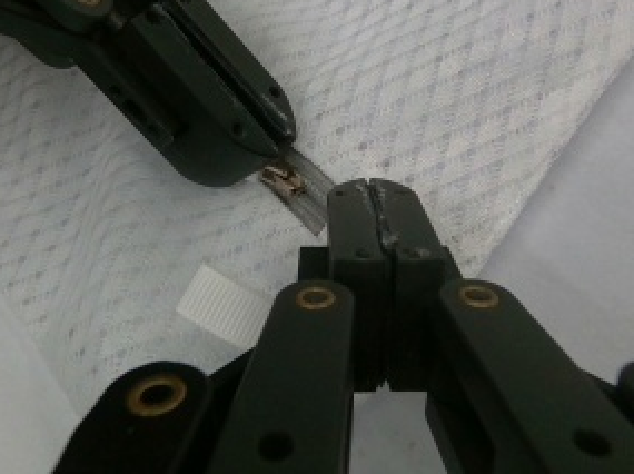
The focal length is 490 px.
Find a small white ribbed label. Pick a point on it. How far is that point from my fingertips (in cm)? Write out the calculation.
Where the fingertips would meet: pixel (377, 234), depth ~ 11.2 cm
Small white ribbed label: pixel (221, 305), depth ~ 11.2 cm
Ahead = object depth - fingertip depth = 11.2 - 11.2 = 0.0 cm
Right of the fingertips ~ -3.6 cm
Down from the fingertips ~ 1.7 cm
Distance = sqrt(ahead**2 + right**2 + down**2) = sqrt(0.0**2 + (-3.6)**2 + 1.7**2) = 4.0 cm
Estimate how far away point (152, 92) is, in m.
0.096
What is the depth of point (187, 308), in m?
0.113
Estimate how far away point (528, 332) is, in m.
0.062
